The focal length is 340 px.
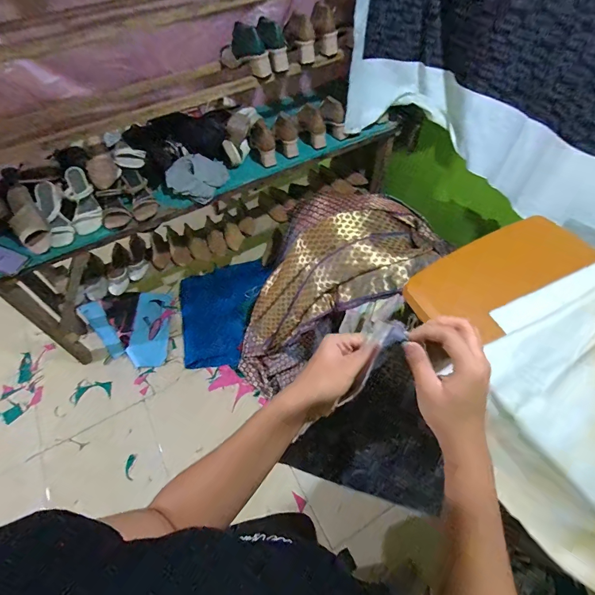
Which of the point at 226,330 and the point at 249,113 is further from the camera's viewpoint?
the point at 226,330

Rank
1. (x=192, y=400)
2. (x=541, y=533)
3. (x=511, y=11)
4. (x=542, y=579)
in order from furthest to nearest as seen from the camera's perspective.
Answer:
(x=192, y=400), (x=542, y=579), (x=511, y=11), (x=541, y=533)

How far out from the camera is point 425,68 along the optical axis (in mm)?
1189

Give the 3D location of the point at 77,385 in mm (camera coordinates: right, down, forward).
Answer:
(-955, 384, 1457)

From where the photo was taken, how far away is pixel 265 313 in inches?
51.01

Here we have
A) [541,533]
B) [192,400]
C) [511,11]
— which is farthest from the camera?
[192,400]

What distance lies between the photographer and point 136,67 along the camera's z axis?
1.067 meters

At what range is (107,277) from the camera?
1.466 metres

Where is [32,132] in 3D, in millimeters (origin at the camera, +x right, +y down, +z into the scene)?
(-839, -522, 1062)

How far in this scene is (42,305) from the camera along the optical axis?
121.7 cm

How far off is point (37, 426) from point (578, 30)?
2163mm

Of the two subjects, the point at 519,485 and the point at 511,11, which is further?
the point at 511,11

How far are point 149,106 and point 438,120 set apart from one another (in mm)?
1039

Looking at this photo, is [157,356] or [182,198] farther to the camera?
[157,356]

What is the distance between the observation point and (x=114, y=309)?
5.248 feet

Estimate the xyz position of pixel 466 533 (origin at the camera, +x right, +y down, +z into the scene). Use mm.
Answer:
(143, 199, 283)

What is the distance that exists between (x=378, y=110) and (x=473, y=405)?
4.214 feet

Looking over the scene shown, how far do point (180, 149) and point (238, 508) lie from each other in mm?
1184

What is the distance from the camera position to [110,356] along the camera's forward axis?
1.521m

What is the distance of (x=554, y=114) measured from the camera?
906mm

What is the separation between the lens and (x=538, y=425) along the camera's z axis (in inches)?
23.72

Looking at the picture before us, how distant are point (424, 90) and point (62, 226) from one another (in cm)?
133.5

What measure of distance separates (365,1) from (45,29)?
0.921m
